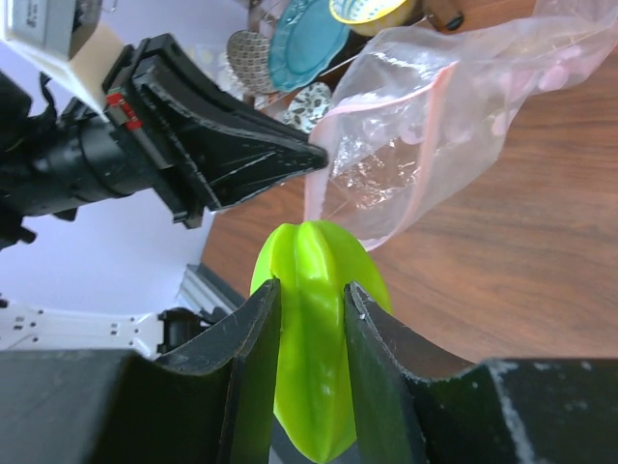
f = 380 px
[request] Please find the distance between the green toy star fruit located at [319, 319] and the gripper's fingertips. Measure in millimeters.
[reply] 16
